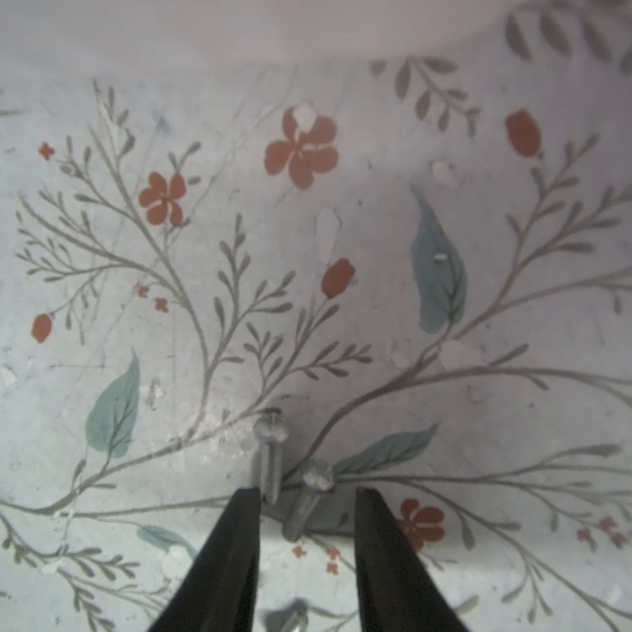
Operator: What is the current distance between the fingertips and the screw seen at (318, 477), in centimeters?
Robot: roughly 0.8 centimeters
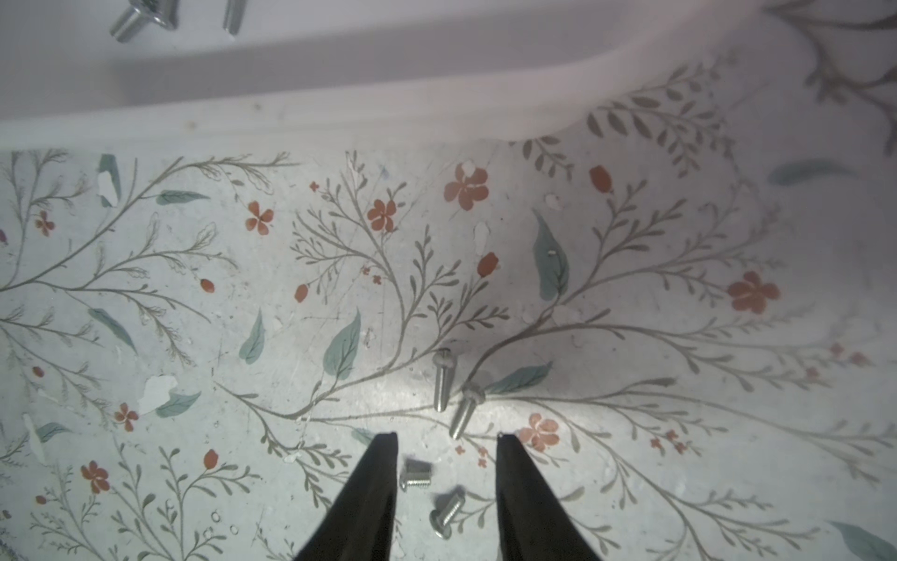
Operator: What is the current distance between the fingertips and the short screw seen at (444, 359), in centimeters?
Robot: roughly 3.9 centimeters
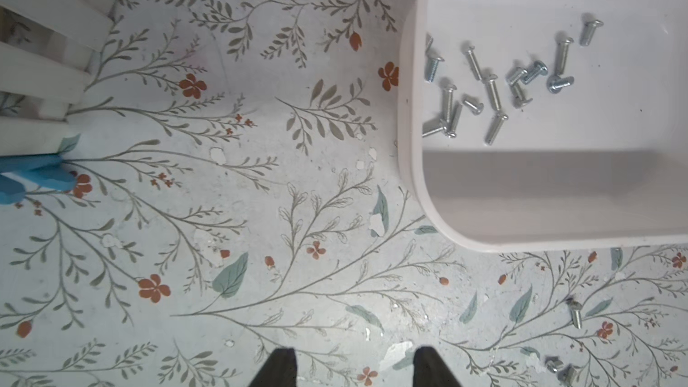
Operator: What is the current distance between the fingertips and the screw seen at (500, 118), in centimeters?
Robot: roughly 18.5 centimeters
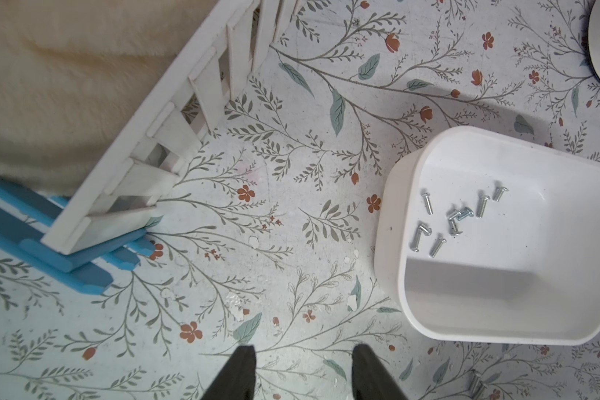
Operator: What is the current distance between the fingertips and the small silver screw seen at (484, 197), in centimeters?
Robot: roughly 27.1 centimeters
